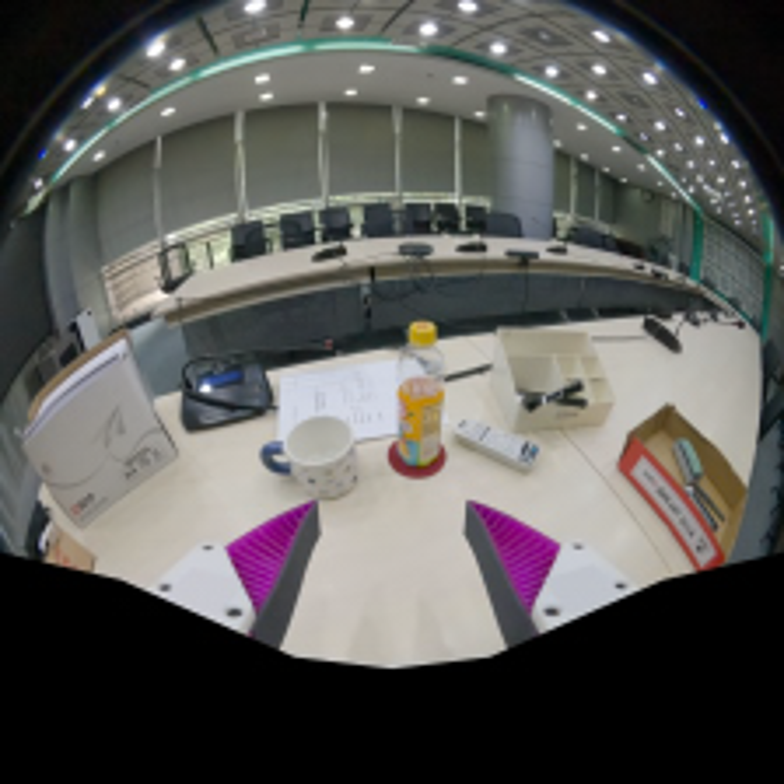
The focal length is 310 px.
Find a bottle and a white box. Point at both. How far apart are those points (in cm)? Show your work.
Bottle: at (421, 365), depth ≈ 34.6 cm
White box: at (533, 362), depth ≈ 52.3 cm
Difference across the image ≈ 22.9 cm
Depth difference = 52.3 - 34.6 = 17.7 cm
Distance = sqrt(difference across the image^2 + depth difference^2) = sqrt(22.9^2 + 17.7^2) = 28.9 cm
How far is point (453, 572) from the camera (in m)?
0.312
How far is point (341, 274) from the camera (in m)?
1.541
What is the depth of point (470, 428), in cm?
47.5
